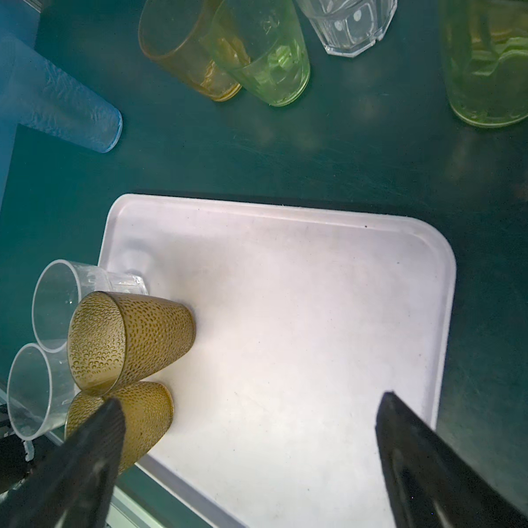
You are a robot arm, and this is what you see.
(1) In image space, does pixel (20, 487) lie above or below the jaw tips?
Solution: Pixel (20, 487) appears below the jaw tips in the shot.
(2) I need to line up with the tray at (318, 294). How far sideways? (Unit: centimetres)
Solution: Should be 6.7 cm right.
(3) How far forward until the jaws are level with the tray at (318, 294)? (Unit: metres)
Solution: Roughly 0.144 m.
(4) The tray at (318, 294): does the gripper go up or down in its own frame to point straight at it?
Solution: Move down.
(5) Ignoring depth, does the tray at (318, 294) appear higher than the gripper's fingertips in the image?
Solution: Yes.
